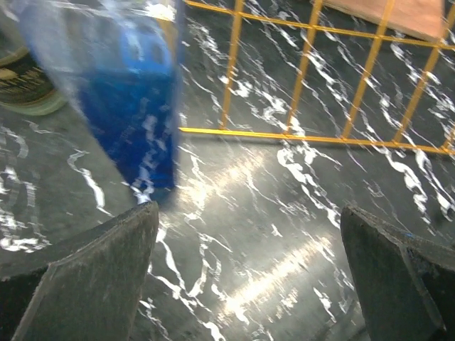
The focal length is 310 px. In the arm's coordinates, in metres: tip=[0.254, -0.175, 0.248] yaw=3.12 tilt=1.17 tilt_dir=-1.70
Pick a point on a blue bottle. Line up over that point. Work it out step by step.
Blue bottle: pixel (104, 47)
Spot straight below the gripper: (203, 240)
Offset right in the image ≈ -0.066 m
Offset up in the image ≈ 0.059 m
Image right, in the arm's axes = (cos(yaw), sin(yaw)) = (cos(3.12), sin(3.12)) = (-1.000, 0.022)
Image up, in the arm's axes = (-sin(yaw), cos(yaw)) = (-0.022, -1.000)
Move = offset right × image right + offset up × image up = -0.066 × (-1.000, 0.022) + 0.059 × (-0.022, -1.000) = (0.065, -0.060) m
Target = tip + move = (0.254, -0.175) + (0.065, -0.060) = (0.319, -0.235) m
Distance to move = √(0.065² + (-0.060)²) = 0.088 m
Lined up already (within 0.02 m)? 0.088 ≥ 0.02, so no
